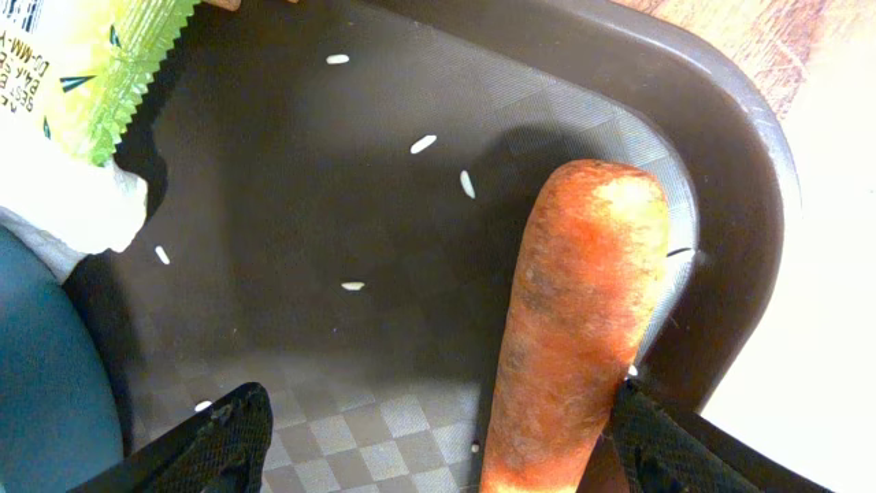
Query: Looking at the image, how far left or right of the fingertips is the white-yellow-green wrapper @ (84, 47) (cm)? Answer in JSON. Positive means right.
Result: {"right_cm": -7.6}
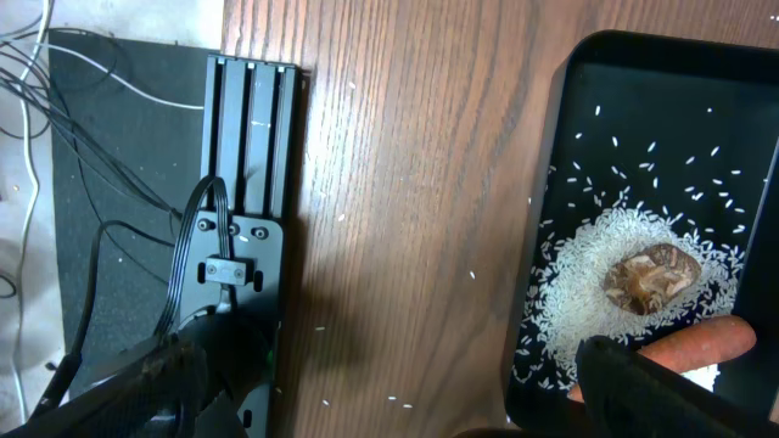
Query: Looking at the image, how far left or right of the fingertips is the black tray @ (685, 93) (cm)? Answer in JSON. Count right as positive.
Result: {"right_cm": 20.4}
